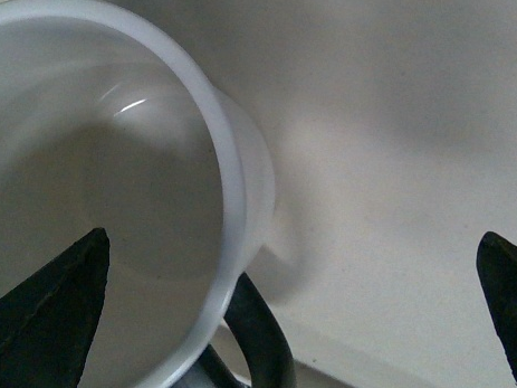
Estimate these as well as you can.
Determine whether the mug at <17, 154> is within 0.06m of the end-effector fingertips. no
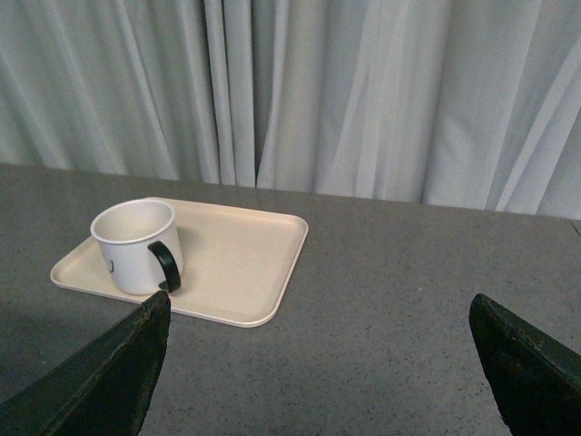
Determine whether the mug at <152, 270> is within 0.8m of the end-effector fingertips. yes
